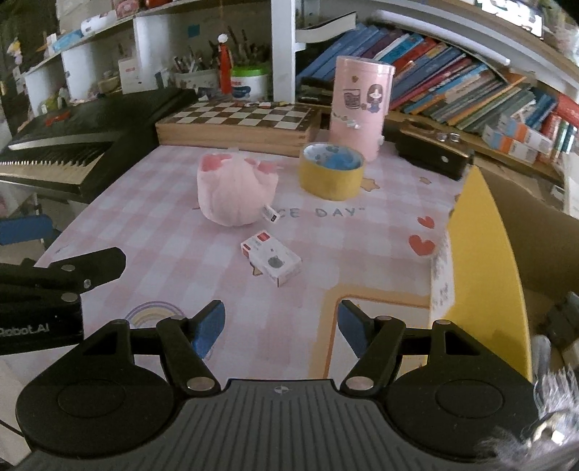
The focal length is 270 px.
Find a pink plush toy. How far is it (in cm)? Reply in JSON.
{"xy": [235, 193], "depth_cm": 25.0}
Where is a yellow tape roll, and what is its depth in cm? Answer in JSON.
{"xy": [331, 175], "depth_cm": 30.9}
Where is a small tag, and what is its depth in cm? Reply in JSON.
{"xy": [271, 215], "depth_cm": 25.9}
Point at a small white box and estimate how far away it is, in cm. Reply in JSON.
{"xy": [271, 262], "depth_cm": 24.1}
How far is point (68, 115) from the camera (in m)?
0.581
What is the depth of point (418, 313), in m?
0.214
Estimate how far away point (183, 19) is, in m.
0.609
